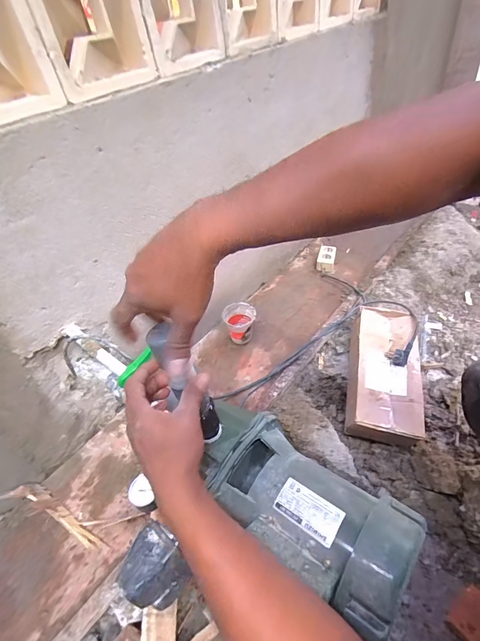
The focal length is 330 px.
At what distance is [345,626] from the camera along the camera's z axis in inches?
10.98

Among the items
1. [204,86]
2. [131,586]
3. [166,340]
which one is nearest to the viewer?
[166,340]

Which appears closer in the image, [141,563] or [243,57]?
[141,563]

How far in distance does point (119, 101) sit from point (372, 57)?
105.4 centimetres

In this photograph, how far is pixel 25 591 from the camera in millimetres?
628

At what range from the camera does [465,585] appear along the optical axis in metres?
0.608

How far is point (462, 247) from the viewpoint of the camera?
3.940 feet

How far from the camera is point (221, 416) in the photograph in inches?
19.74

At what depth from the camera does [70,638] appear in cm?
57.0

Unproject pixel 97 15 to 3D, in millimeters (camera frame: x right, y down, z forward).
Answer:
(-243, -522, 572)

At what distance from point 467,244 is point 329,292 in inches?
22.17

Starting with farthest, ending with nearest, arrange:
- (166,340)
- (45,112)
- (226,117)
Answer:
(226,117) > (45,112) > (166,340)

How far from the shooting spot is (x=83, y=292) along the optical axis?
2.253 feet

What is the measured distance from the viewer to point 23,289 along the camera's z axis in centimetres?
60.4

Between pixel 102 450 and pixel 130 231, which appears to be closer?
pixel 130 231

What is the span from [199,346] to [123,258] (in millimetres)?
351

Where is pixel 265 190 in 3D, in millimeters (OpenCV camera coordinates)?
(21, -107, 275)

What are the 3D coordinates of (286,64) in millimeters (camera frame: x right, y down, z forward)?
(125, -682, 893)

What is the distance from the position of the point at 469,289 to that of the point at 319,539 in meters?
1.112

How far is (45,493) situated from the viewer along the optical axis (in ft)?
2.367

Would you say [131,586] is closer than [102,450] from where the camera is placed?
Yes

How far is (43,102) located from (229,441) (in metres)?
0.623

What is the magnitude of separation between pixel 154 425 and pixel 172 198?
0.570 meters
